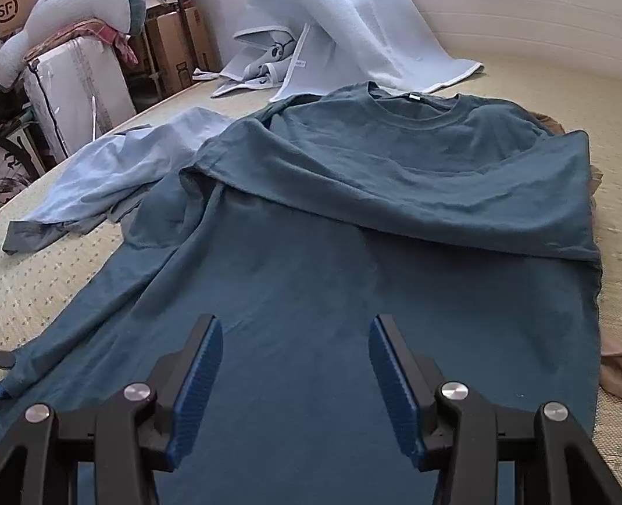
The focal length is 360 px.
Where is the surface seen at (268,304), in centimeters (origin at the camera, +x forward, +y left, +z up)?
(33.5, 4.0, -4.9)

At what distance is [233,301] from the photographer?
1.129ft

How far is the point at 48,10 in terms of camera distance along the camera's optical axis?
0.90 metres

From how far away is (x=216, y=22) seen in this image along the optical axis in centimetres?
141.8

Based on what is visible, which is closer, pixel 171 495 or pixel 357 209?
pixel 171 495

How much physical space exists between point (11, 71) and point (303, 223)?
1542mm

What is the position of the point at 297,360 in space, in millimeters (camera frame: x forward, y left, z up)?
(285, 10, -89)

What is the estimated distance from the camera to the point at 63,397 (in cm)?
27.4

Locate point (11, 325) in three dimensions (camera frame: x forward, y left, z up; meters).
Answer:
(0.359, 0.412, -0.111)

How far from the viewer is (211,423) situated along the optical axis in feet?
0.82

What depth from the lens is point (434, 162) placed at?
0.43 m

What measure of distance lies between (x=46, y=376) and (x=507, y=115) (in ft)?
2.16

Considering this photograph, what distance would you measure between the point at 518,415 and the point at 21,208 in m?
0.97

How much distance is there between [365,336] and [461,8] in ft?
3.85

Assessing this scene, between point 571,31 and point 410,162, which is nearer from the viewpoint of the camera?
point 410,162

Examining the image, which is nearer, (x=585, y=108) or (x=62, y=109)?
(x=585, y=108)

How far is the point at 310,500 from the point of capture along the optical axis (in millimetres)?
197

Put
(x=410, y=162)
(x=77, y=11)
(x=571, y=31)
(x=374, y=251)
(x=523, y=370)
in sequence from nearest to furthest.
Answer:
(x=523, y=370) → (x=374, y=251) → (x=410, y=162) → (x=571, y=31) → (x=77, y=11)

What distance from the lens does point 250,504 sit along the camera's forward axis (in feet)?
0.65

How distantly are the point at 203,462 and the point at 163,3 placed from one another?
5.596ft

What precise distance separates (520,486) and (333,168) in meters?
0.38

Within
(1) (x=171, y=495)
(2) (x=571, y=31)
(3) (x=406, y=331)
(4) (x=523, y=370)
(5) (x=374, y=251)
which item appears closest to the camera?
(1) (x=171, y=495)

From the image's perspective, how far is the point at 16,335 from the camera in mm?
344
